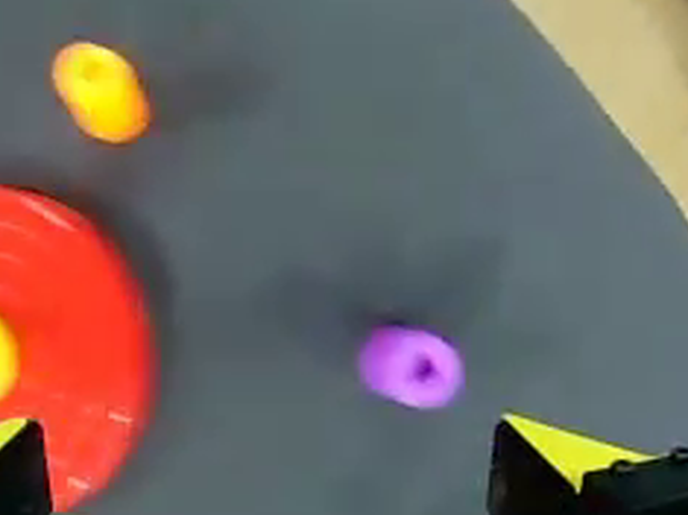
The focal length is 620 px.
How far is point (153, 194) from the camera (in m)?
0.305
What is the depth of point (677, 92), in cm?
114.9
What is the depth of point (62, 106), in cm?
31.0
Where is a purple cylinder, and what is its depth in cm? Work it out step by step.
Pixel: (405, 364)
Edge pixels: (398, 399), (426, 331)
Span in pixels = √((426 − 398)² + (399 − 331)²) = 74 px
True span ≈ 3.1 cm
Depth = focal length × true span ÷ span in pixels = 620 × 3.1 ÷ 74 = 26.0 cm
